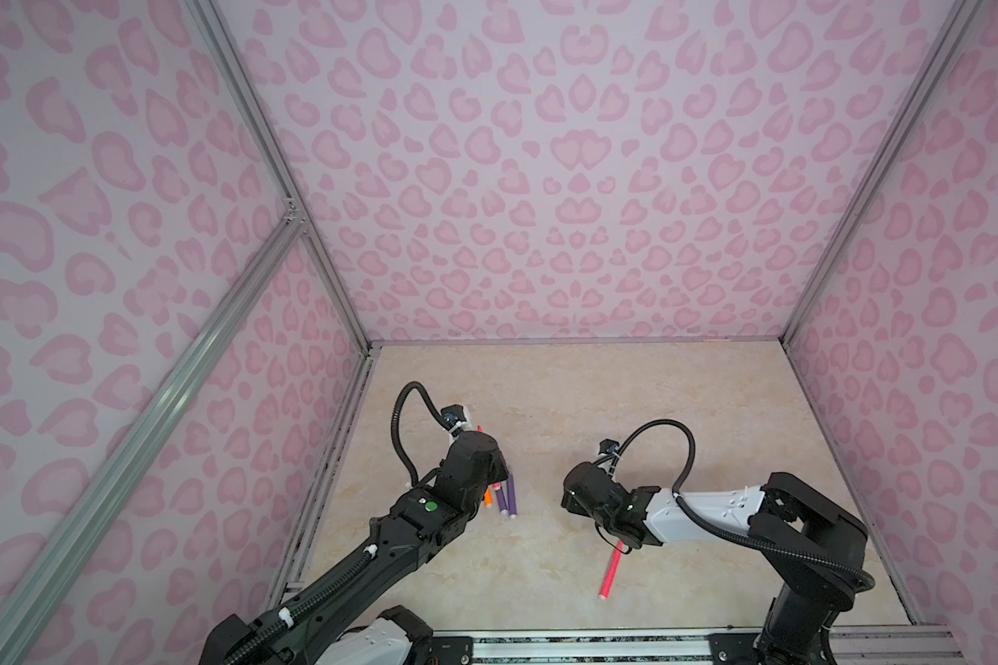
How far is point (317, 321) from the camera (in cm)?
105.7
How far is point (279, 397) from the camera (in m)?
0.921
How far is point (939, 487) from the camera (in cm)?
80.0
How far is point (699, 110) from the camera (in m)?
0.838
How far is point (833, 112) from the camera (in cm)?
83.4
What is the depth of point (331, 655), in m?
0.528
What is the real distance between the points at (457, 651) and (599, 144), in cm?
97.1
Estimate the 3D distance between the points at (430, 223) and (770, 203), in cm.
75.2
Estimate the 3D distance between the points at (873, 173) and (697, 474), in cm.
70.9
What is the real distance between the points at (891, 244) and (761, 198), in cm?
27.0
